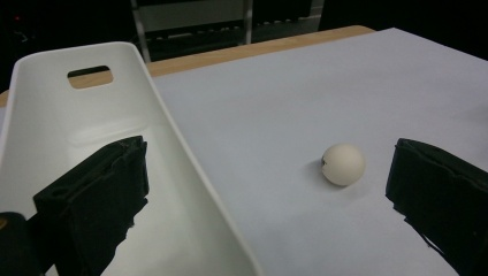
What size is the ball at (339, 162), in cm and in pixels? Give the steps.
Real size ≈ 4.0 cm
Edges: (322, 154), (362, 174)
Apparent size = √((362 - 322)² + (174 - 154)²) = 45 px
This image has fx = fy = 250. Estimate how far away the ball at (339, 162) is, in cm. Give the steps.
Distance from the camera = focal length · real size / apparent size = 250 · 4.0 / 45 = 22.2 cm
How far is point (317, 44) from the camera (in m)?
0.51
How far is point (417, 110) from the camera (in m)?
0.35
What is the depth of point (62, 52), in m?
0.23
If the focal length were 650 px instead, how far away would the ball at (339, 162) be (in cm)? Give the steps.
Distance from the camera = focal length · real size / apparent size = 650 · 4.0 / 45 = 57.8 cm
